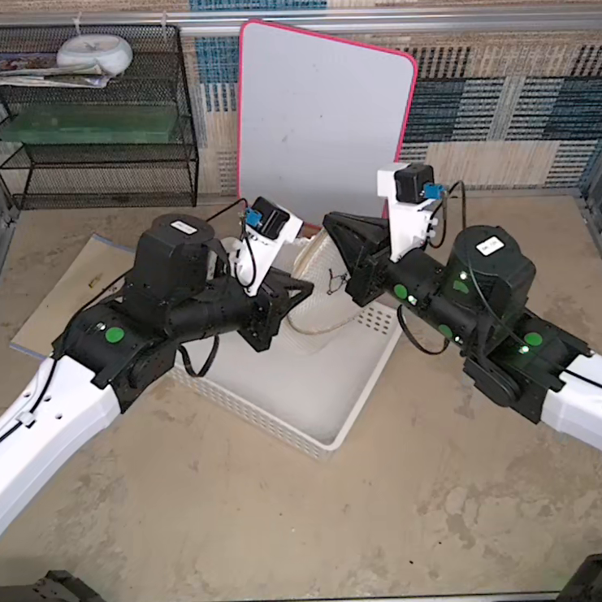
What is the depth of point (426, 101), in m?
1.107
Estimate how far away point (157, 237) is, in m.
0.528
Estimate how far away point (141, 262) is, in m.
0.536
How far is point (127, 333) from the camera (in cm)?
51.8
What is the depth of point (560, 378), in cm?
52.0
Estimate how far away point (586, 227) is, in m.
1.189
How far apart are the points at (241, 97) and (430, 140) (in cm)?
39.5
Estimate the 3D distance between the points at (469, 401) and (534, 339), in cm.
43.1
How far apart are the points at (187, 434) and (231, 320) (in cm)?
38.4
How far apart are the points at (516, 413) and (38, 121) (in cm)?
83.0
